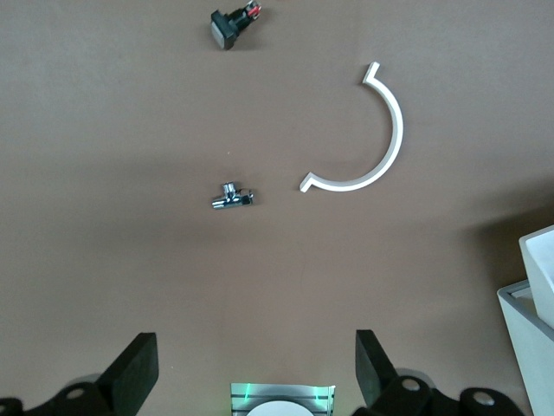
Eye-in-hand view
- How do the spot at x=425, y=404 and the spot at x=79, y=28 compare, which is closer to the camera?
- The spot at x=425, y=404.
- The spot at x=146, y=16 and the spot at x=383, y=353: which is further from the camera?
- The spot at x=146, y=16.
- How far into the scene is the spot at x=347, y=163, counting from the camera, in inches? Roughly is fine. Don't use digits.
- Nineteen inches.
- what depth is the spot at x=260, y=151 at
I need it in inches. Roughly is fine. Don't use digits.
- Nineteen inches.
